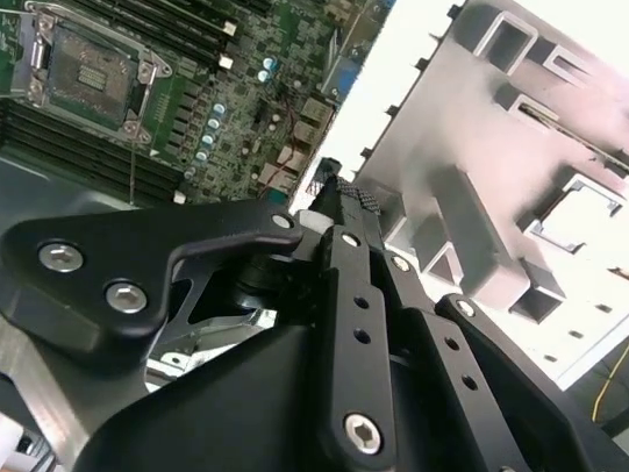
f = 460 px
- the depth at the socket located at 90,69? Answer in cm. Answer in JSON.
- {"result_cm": 32.4}
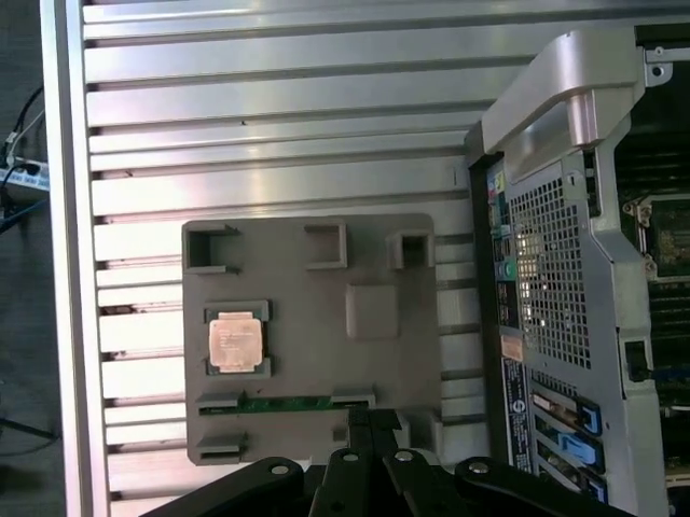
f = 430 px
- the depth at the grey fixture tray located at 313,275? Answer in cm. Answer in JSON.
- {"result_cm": 36.7}
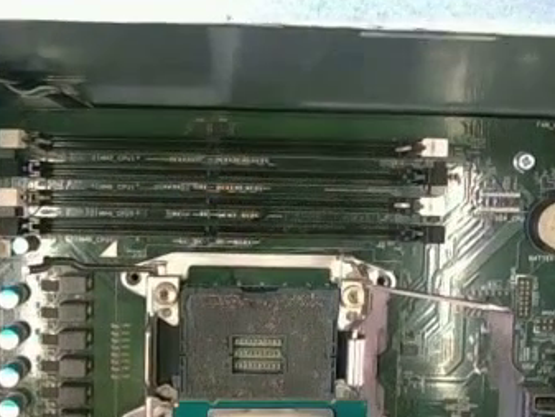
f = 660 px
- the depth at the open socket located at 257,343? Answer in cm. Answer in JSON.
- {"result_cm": 24.4}
